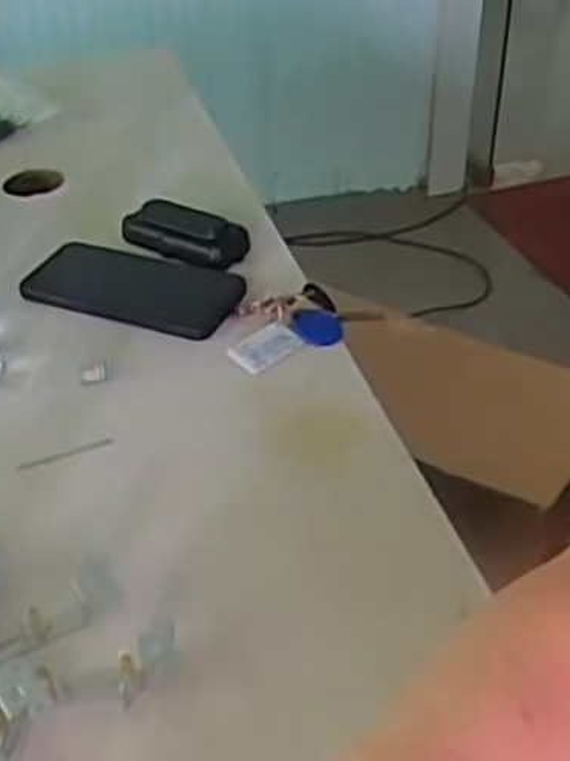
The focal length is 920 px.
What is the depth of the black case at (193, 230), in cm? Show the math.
Edge pixels: (125, 216), (247, 252)
Real size ≈ 10.2 cm
Size in pixels = sqrt((247 - 125)^2 + (252 - 216)^2) = 127 px
Depth = focal length * real size / size in pixels = 920 * 10.2 / 127 = 73.9 cm
